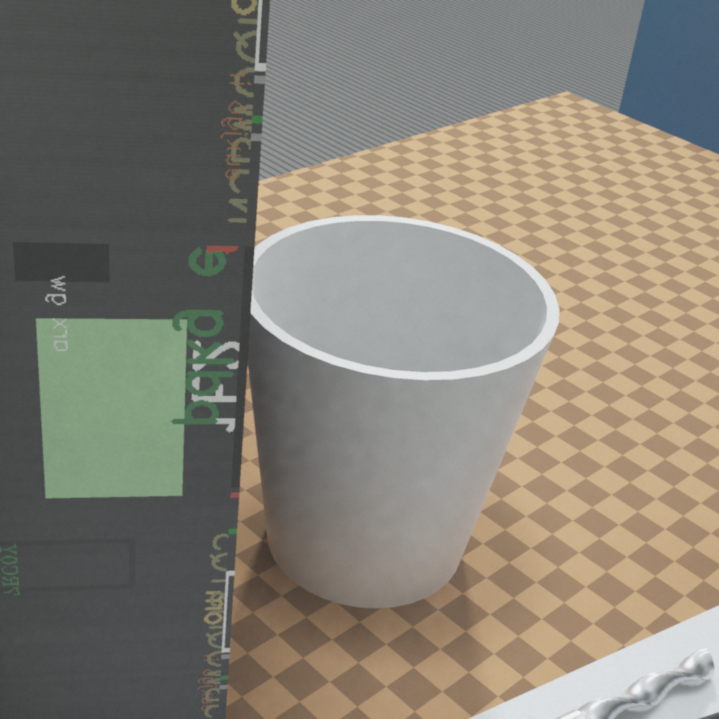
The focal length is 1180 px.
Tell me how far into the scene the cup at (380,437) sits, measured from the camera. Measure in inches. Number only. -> 11
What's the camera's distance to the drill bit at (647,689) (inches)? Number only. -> 12
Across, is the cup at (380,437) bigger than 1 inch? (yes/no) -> yes
